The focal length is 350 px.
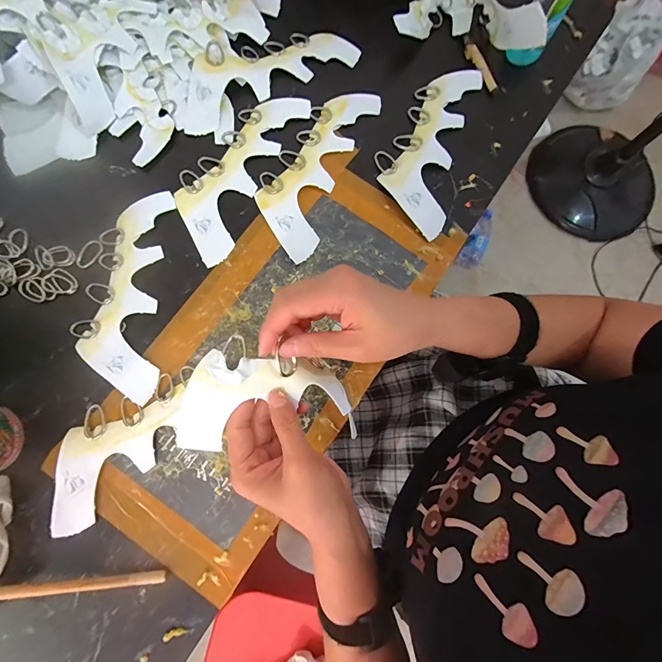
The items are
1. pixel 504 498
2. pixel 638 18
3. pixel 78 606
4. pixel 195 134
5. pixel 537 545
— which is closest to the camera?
pixel 537 545

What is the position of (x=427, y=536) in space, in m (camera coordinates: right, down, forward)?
(0.072, 0.153, 0.260)

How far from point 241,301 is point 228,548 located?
0.241 metres

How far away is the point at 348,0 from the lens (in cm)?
44.0

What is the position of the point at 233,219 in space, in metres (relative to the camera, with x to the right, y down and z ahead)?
(-0.109, -0.125, 0.391)

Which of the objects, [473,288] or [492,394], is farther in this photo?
[473,288]

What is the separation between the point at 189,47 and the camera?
0.414m

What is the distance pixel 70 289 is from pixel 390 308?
1.130ft

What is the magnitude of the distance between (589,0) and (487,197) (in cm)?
38.7

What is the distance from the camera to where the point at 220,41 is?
1.392ft

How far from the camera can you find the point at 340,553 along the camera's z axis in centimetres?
26.1

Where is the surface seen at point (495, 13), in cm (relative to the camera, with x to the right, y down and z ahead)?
(19.4, -37.4, 41.1)

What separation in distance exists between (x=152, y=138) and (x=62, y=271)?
18.3cm

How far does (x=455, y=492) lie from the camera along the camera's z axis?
267 mm

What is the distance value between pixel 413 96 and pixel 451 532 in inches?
18.56

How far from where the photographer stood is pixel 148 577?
0.319 metres

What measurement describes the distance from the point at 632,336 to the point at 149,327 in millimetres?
449

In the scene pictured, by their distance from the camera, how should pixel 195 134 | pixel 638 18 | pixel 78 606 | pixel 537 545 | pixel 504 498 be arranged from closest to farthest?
pixel 537 545 < pixel 504 498 < pixel 78 606 < pixel 195 134 < pixel 638 18

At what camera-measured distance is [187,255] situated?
1.254ft

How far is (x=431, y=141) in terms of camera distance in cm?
40.9

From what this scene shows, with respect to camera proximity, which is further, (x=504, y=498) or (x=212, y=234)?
(x=212, y=234)

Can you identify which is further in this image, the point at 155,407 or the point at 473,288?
the point at 473,288

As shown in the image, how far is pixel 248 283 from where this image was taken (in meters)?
0.379
